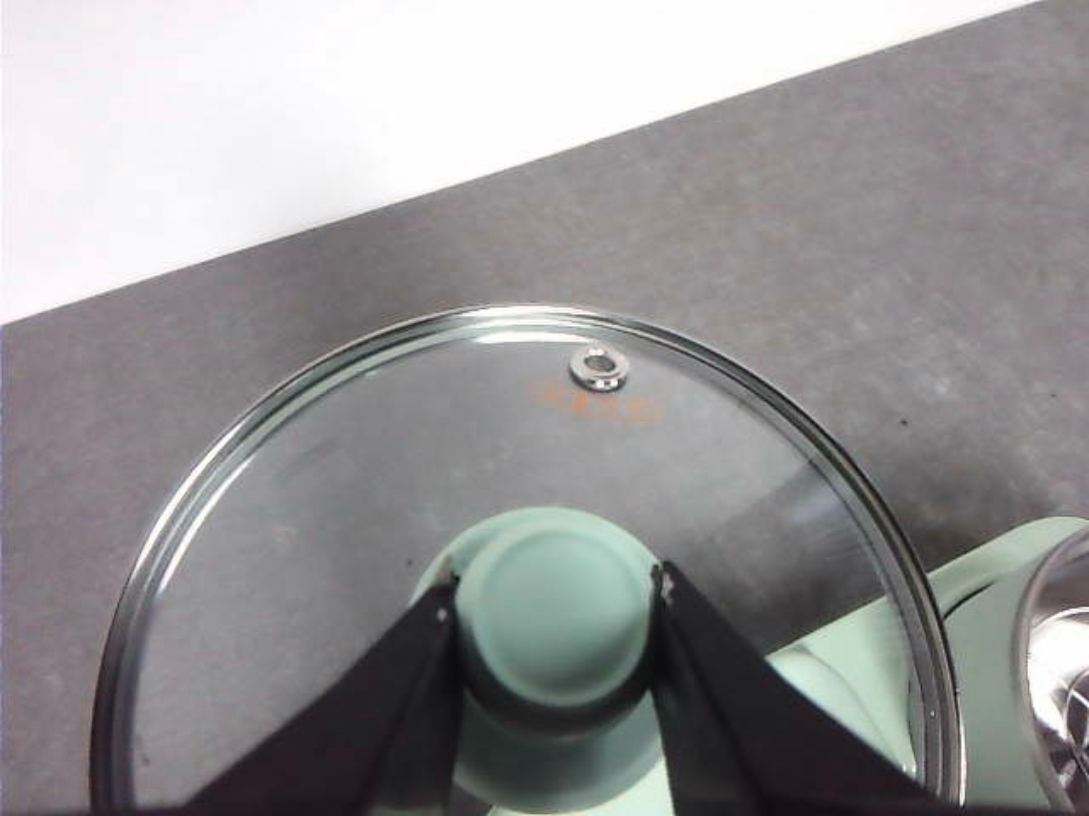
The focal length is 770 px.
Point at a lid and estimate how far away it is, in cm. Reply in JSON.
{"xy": [460, 420], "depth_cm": 17.9}
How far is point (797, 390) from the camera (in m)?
0.485
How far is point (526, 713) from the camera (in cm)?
9.8
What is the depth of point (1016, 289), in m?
0.530
